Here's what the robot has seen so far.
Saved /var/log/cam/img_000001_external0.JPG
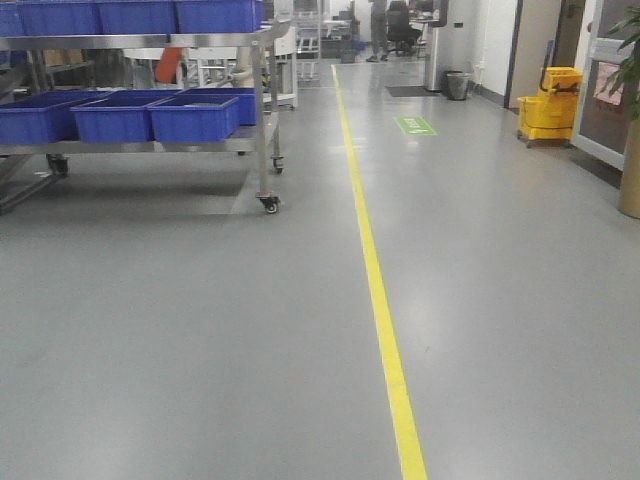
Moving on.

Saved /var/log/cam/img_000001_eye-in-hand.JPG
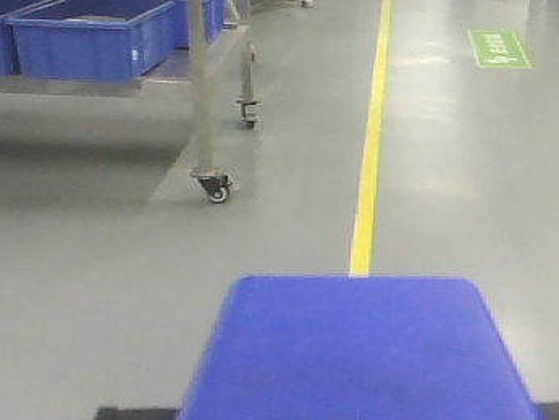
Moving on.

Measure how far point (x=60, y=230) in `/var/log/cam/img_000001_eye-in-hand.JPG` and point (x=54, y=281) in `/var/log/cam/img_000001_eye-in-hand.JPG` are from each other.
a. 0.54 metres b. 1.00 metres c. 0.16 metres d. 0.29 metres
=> d. 0.29 metres
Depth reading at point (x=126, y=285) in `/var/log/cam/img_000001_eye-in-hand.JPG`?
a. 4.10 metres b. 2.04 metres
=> b. 2.04 metres
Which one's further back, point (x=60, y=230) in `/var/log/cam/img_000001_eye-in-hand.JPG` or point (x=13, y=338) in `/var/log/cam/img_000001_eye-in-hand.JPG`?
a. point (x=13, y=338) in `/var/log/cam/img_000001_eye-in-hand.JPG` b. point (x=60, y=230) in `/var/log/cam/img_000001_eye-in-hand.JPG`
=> b. point (x=60, y=230) in `/var/log/cam/img_000001_eye-in-hand.JPG`
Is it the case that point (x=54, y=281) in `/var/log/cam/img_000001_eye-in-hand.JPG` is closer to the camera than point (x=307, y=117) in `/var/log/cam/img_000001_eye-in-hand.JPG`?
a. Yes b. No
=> a. Yes
